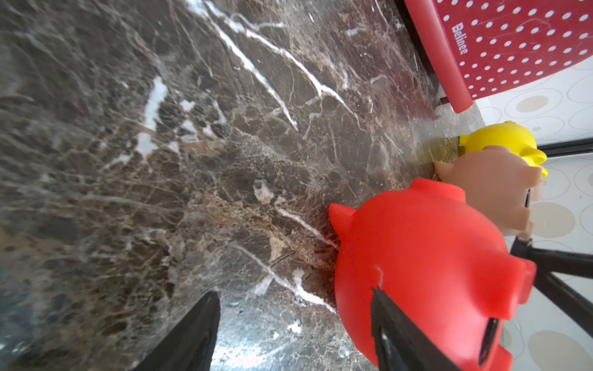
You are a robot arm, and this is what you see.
The separation between the fingertips and the red rounded plastic piggy bank measures 0.071 metres.
